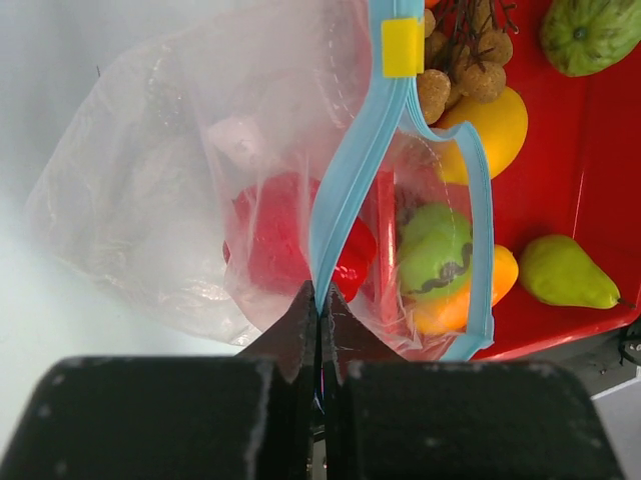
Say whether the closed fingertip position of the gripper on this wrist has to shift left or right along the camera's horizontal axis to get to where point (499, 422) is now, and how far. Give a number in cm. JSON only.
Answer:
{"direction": "right", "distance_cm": 1.6}

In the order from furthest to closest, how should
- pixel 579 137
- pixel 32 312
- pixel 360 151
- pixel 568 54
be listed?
pixel 579 137 > pixel 568 54 > pixel 32 312 > pixel 360 151

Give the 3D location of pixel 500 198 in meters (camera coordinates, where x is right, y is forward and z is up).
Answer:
(0.175, 0.382, 0.036)

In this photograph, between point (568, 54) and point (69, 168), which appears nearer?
point (69, 168)

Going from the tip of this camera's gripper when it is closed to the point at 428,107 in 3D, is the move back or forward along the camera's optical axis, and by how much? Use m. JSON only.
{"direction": "forward", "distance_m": 0.129}

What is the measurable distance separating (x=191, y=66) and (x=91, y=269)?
0.550 feet

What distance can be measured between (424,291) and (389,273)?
3.2cm

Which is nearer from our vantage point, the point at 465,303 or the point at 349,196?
the point at 349,196

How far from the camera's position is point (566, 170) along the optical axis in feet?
1.308

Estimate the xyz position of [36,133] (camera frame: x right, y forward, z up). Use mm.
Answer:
(-188, 258, 67)

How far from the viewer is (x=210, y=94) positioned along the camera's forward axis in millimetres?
282

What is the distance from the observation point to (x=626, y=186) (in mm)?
376

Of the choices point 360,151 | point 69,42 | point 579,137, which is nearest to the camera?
point 360,151

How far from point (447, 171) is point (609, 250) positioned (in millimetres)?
256

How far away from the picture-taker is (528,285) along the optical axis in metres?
0.398

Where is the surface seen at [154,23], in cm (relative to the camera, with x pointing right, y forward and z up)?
(-11.1, 25.9, 14.0)

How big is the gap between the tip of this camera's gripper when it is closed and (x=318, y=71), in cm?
18.5

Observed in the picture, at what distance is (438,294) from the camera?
0.974 ft

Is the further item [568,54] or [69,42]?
[568,54]

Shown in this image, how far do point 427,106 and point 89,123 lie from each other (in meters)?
0.233

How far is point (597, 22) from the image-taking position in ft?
0.960

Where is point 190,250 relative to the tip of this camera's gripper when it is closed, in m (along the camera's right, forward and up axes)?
(-0.102, 0.161, 0.005)

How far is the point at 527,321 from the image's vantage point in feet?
1.255

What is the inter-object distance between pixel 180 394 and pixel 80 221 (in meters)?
0.299

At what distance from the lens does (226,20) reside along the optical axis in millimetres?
272

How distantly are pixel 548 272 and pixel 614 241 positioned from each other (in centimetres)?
8.7

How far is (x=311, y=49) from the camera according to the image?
0.277 m
